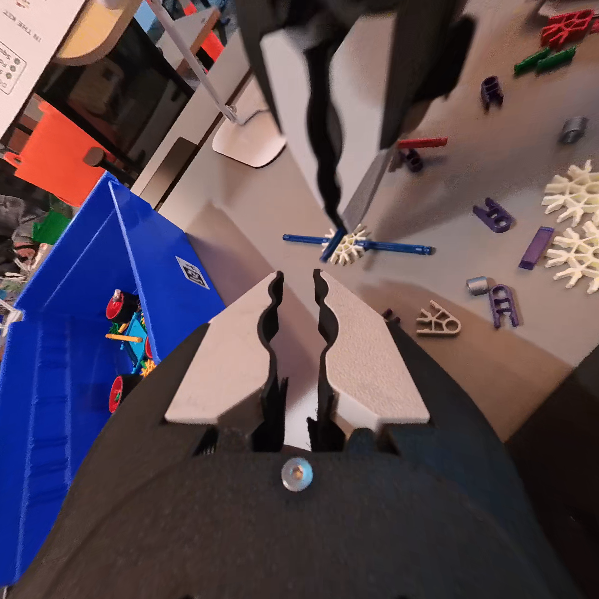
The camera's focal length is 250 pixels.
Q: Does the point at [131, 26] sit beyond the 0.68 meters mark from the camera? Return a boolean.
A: True
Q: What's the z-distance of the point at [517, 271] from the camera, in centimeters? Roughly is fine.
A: That's 14 centimeters.
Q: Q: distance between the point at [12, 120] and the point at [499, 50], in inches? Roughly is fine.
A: Approximately 15 inches.
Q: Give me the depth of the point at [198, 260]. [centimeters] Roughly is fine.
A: The point at [198, 260] sits about 31 centimeters away.
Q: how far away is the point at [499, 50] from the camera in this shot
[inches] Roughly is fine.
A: The depth is 7 inches.
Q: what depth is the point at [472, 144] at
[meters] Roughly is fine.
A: Its depth is about 0.18 meters.
